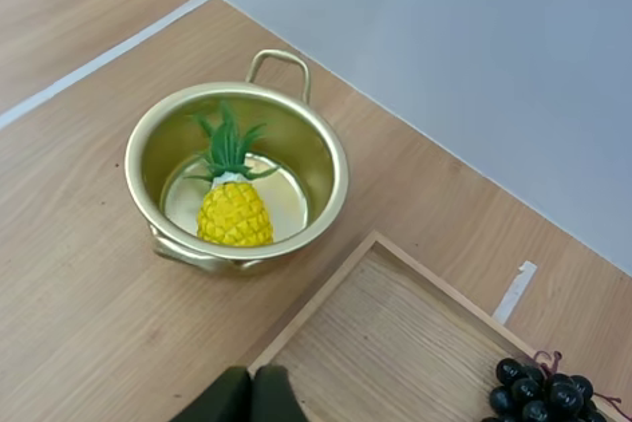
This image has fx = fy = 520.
Query: I'm curious how wide the gold metal pot is. A rough figure will do. Say it as you would aloud.
Result: sixteen centimetres
